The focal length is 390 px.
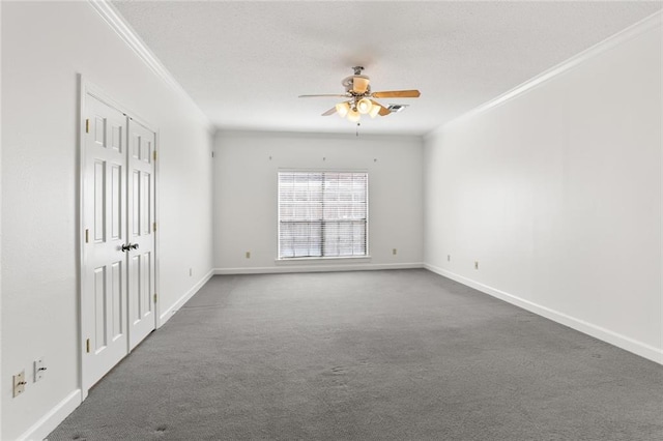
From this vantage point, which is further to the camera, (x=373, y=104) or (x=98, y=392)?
(x=373, y=104)

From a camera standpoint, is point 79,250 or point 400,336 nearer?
point 79,250

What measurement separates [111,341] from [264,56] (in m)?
2.82

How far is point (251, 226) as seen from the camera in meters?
7.39

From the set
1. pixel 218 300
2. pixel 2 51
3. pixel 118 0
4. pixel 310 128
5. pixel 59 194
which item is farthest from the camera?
pixel 310 128

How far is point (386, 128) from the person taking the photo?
23.7 feet

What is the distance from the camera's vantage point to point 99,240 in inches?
108

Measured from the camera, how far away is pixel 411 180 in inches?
314

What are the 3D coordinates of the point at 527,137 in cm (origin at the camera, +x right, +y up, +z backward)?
(239, 101, -469)

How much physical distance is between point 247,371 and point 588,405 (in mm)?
2310

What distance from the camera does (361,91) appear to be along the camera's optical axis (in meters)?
3.92

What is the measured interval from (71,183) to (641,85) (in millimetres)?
4358

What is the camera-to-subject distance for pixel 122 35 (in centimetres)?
312

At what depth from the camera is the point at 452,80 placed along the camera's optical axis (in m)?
4.48

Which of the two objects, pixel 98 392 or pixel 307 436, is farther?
pixel 98 392

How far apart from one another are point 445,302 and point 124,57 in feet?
14.6

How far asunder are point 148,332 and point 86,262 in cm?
147

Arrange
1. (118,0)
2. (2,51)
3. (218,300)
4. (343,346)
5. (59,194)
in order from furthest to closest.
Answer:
(218,300), (343,346), (118,0), (59,194), (2,51)

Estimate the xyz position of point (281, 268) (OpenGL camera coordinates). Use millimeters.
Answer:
(-973, -933, -7465)

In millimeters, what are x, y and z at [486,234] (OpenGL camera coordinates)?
(2277, -206, -5668)

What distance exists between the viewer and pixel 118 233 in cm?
305

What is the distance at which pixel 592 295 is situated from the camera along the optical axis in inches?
146

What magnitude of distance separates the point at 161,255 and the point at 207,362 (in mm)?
1526
